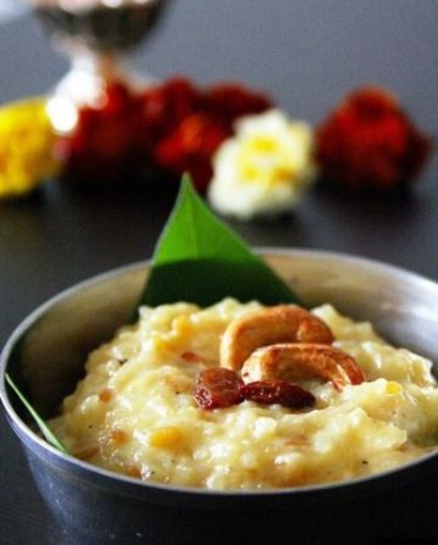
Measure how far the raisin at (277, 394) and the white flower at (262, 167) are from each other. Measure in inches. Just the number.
6.3
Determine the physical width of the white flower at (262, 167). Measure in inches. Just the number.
1.4
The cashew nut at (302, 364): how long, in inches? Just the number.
1.0
